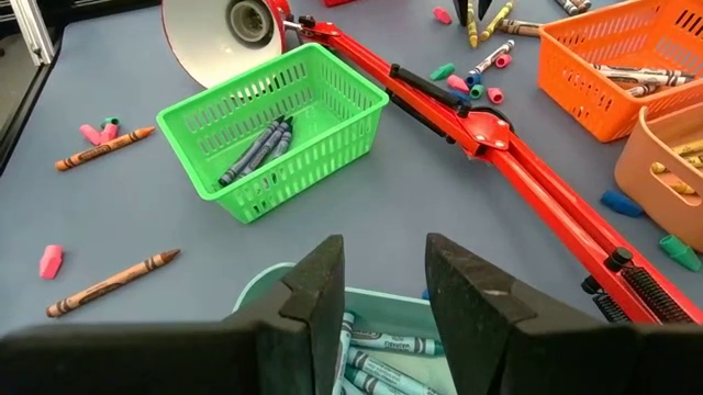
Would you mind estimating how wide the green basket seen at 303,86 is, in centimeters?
~15.0 cm
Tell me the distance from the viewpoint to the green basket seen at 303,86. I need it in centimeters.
~33.9 cm
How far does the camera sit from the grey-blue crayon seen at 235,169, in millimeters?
~303 mm
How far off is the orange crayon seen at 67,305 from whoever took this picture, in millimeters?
~244 mm
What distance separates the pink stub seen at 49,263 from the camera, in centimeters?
~26.3 cm
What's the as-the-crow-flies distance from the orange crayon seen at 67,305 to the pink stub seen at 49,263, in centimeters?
~4.2 cm
